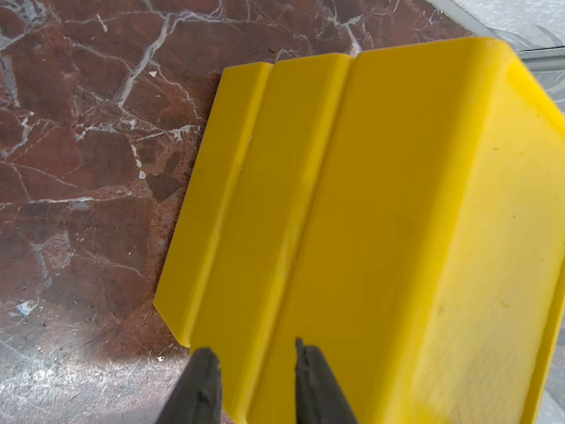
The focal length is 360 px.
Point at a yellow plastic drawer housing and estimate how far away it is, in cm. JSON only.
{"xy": [410, 262], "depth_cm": 13.8}
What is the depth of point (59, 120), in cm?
25.9
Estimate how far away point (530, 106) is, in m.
0.17
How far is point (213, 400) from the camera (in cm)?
8.1
